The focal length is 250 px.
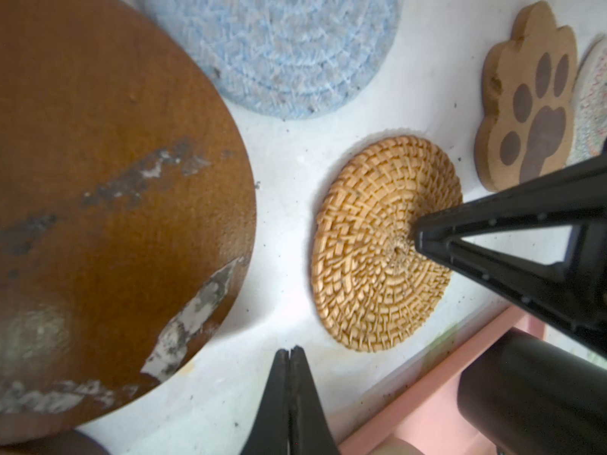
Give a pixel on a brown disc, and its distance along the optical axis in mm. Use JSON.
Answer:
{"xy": [73, 197], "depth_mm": 61}

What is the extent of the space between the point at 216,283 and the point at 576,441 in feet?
0.70

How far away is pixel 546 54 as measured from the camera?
167 millimetres

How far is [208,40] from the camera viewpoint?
0.239ft

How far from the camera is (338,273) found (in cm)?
11.8

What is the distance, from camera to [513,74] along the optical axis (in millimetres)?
153

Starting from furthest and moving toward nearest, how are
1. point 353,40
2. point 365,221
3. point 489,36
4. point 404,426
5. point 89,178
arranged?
point 404,426, point 489,36, point 365,221, point 353,40, point 89,178

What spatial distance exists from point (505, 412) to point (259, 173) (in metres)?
0.22

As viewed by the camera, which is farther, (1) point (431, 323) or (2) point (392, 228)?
(1) point (431, 323)

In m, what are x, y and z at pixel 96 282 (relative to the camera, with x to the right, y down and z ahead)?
(-0.057, 0.014, 0.067)

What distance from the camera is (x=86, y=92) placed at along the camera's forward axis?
0.192 ft

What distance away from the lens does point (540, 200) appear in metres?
0.10

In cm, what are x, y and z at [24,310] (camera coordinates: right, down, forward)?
(-7.0, 2.0, 6.1)

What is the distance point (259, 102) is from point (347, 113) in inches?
1.67

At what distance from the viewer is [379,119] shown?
0.12m

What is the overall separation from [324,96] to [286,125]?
1.7 cm

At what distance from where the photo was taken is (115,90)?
0.06 m

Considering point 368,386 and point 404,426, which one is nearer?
point 368,386
